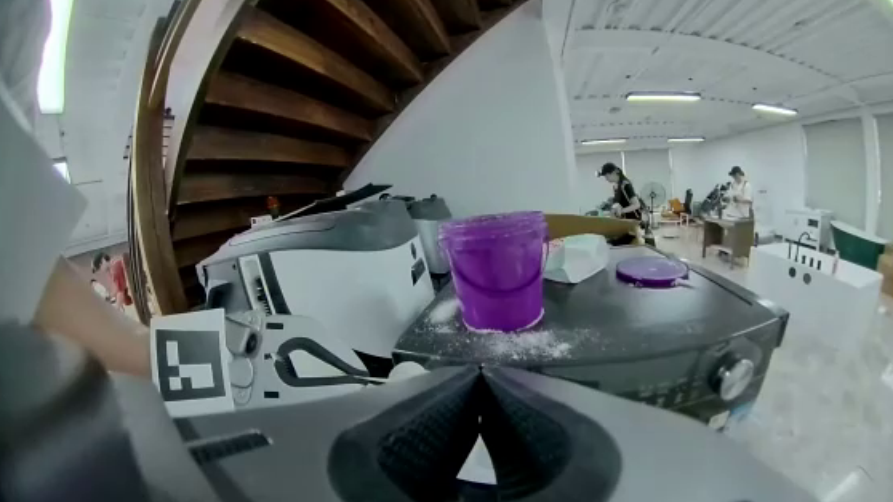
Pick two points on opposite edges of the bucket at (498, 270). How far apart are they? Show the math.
Actual size ~ 13.1 cm
Edge pixels: (454, 277), (543, 269)
Size in the image = sqrt((543 - 454)**2 + (277 - 269)**2) = 89 px
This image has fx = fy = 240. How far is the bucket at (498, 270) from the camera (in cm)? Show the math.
Depth = focal length * actual size / size in the image = 240 * 13.1 / 89 = 35.3 cm
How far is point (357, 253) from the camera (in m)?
0.508
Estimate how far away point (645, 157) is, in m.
4.609
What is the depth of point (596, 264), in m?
0.535
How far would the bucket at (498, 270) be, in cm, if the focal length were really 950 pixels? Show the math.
Depth = focal length * actual size / size in the image = 950 * 13.1 / 89 = 139.8 cm
